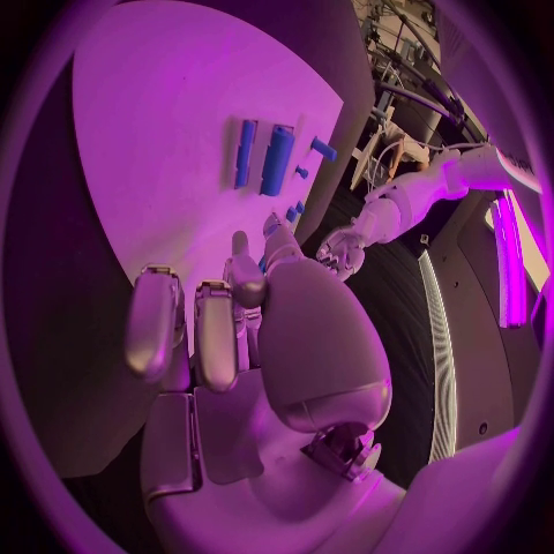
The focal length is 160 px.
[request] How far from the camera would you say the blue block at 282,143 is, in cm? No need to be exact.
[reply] Maybe 13 centimeters.
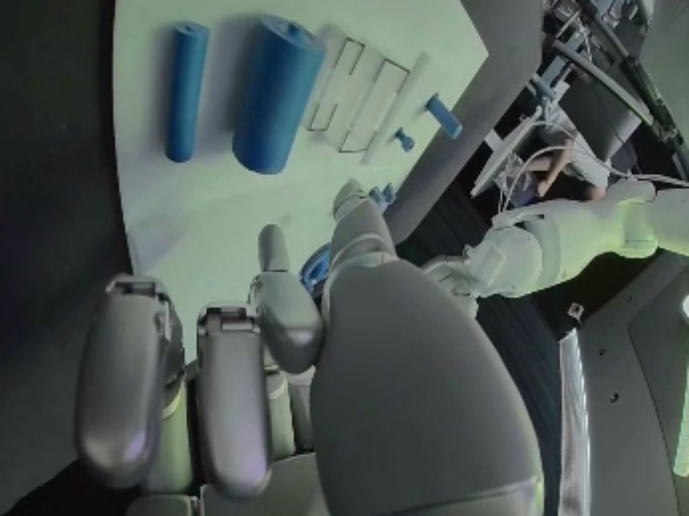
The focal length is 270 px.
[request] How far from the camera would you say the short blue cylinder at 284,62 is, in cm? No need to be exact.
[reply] Maybe 10 centimeters.
